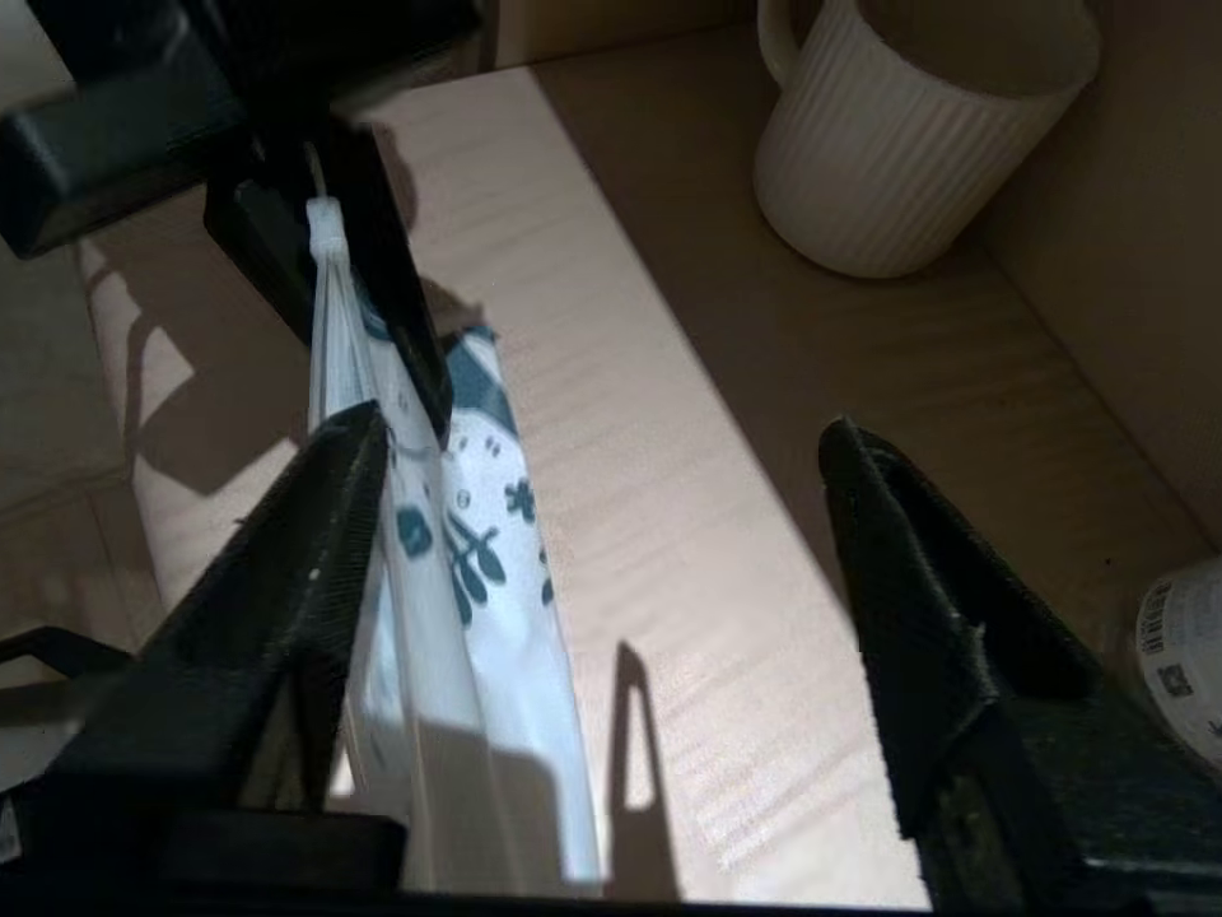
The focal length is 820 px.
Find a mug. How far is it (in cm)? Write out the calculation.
Pixel: (903, 127)
Edge pixels: (760, 140), (1040, 140)
Size in pixels = 1040 - 760 = 280 px
Real size: about 10.0 cm
Distance = focal length * real size / size in pixels = 820 * 10.0 / 280 = 29.3 cm
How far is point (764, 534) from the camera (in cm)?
28.9
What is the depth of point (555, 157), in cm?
35.5
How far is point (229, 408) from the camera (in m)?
0.287
